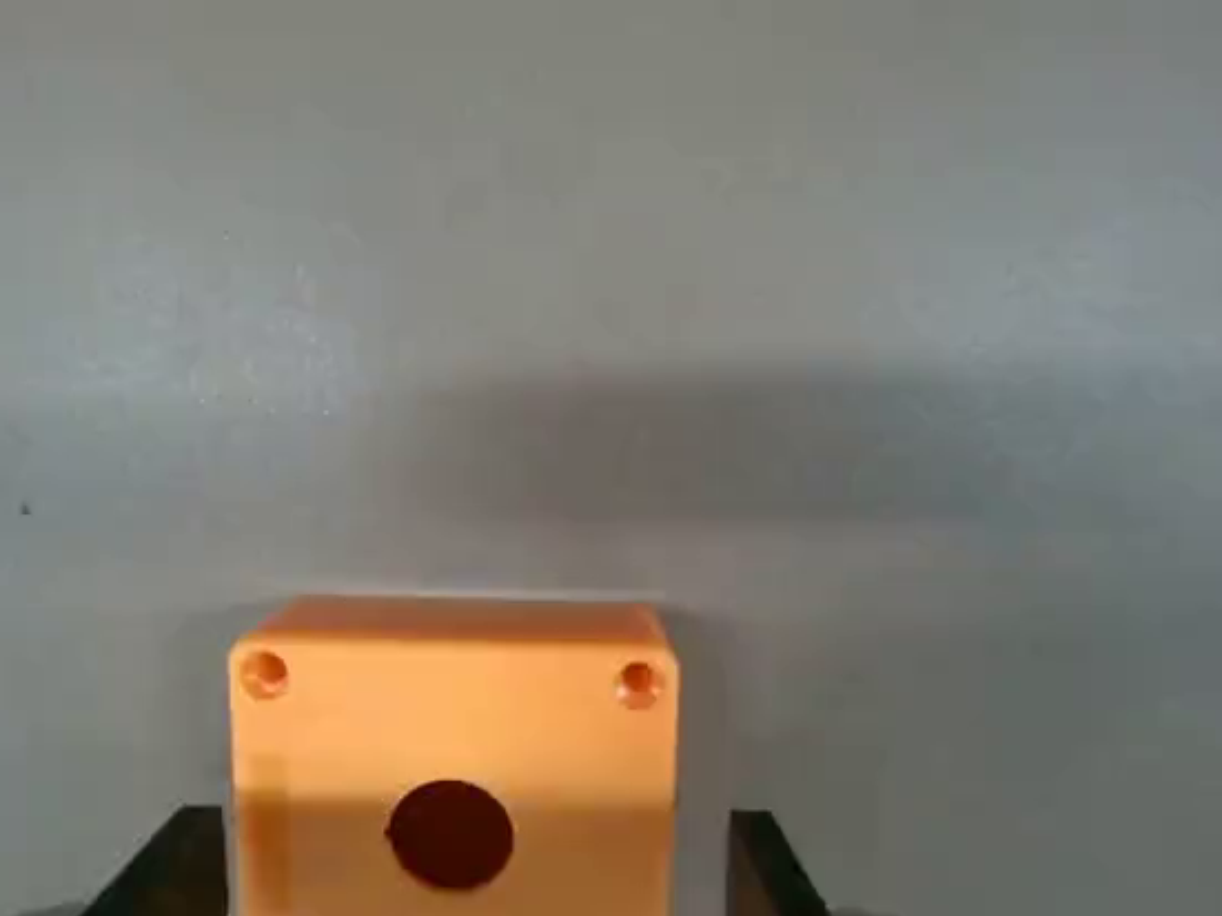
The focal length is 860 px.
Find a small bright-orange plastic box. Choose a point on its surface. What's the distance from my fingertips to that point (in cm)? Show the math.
Where the fingertips would meet: pixel (481, 824), depth ≈ 15.6 cm
Small bright-orange plastic box: pixel (568, 890), depth ≈ 15.2 cm
Forward = object depth − fingertip depth = 15.2 − 15.6 = -0.4 cm
Right of the fingertips ≈ 1.6 cm
Down from the fingertips ≈ 1.1 cm
Straight-line distance = √(forward² + right² + down²) = √((-0.4)² + 1.6² + 1.1²) = 2.0 cm
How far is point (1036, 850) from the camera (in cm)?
18.3
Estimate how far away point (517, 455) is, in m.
0.17
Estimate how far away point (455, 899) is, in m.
0.15
